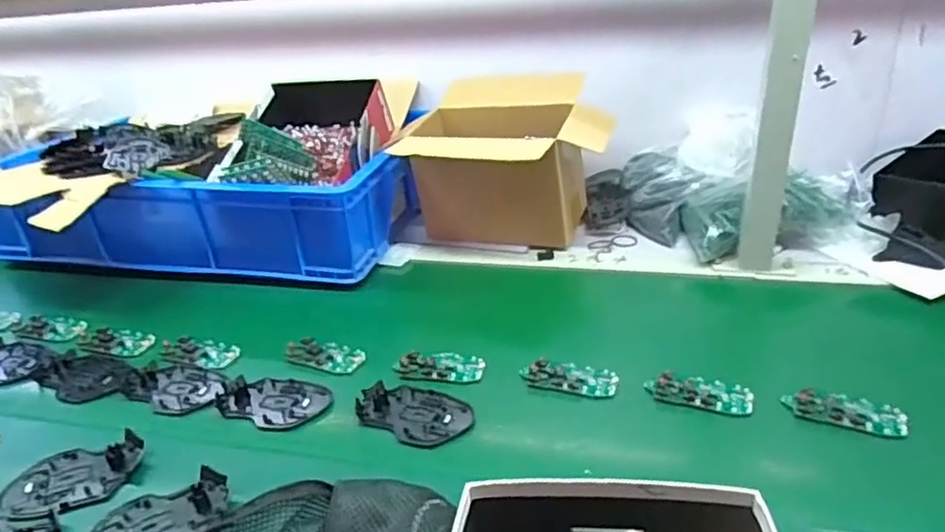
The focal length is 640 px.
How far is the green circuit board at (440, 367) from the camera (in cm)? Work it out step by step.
Endpoints: (394, 363), (484, 370)
True span ≈ 9.8 cm
Apparent span = √((484 - 394)² + (370 - 363)²) = 90 px
Distance from the camera = focal length · true span / apparent span = 640 · 9.8 / 90 = 69.7 cm
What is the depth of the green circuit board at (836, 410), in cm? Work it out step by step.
Endpoints: (780, 398), (908, 427)
True span ≈ 12.2 cm
Apparent span = √((908 - 780)² + (427 - 398)²) = 131 px
Distance from the camera = focal length · true span / apparent span = 640 · 12.2 / 131 = 59.6 cm
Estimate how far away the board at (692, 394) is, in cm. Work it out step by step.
Endpoints: (645, 383), (754, 403)
True span ≈ 10.8 cm
Apparent span = √((754 - 645)² + (403 - 383)²) = 111 px
Distance from the camera = focal length · true span / apparent span = 640 · 10.8 / 111 = 62.3 cm
